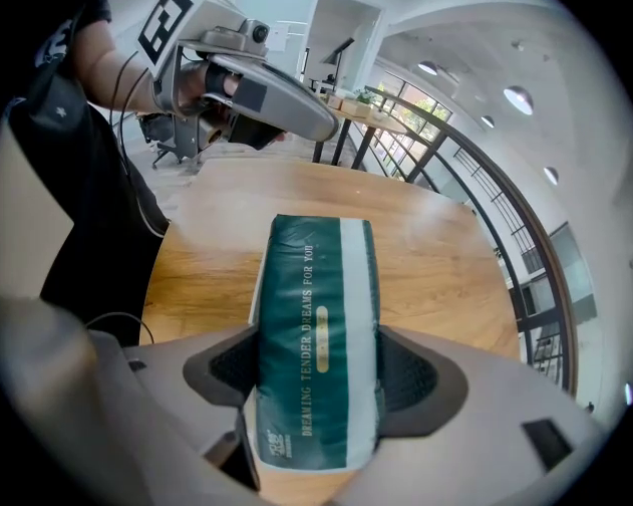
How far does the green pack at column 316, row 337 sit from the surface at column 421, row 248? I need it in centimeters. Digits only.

33.5

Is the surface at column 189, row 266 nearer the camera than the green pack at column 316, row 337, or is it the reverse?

green pack at column 316, row 337

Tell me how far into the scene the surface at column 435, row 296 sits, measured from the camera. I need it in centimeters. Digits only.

25.6

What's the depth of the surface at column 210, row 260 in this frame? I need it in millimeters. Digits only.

206

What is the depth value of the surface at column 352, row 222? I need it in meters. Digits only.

0.105

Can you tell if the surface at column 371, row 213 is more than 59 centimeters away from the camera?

nope

